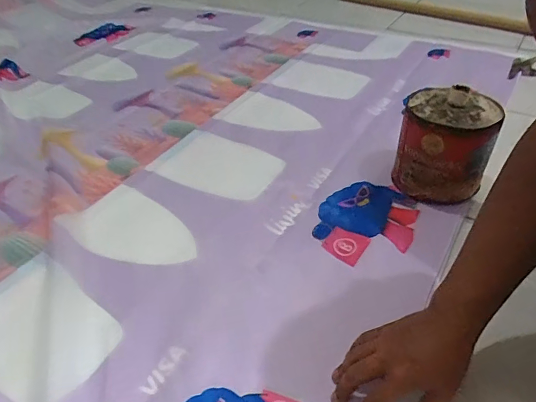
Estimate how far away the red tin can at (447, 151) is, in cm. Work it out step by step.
Endpoints: (451, 85), (451, 204)
True size ≈ 20.4 cm
Size in the image = 204 - 85 = 119 px
Focal length ≈ 410 px
Depth = focal length · true size / size in the image = 410 · 20.4 / 119 = 70.3 cm
